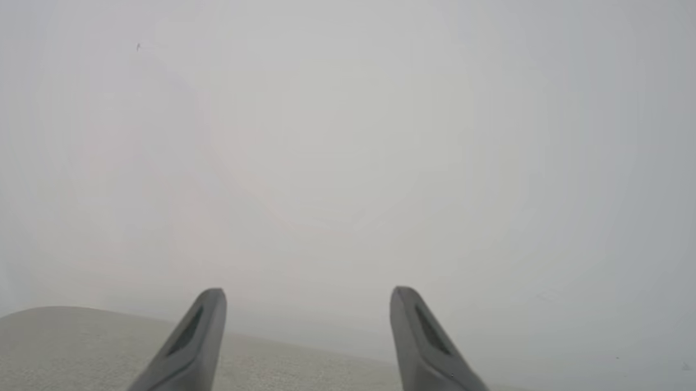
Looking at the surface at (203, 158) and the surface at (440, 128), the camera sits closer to the surface at (440, 128).
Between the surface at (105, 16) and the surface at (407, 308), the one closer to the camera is the surface at (407, 308).
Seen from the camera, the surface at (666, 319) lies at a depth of 0.450 m.
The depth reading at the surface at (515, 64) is 0.429 m.
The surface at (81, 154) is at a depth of 0.583 m.
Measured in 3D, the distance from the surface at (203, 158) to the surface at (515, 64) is 0.378 m.
